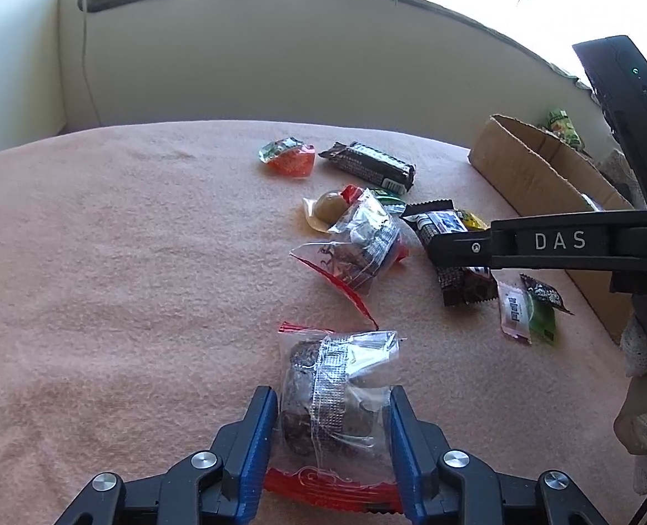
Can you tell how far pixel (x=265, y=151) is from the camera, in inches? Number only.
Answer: 9.9
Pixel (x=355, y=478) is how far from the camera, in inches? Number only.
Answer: 3.5
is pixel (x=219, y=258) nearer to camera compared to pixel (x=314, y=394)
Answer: No
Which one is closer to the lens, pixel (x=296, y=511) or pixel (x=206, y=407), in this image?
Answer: pixel (x=296, y=511)
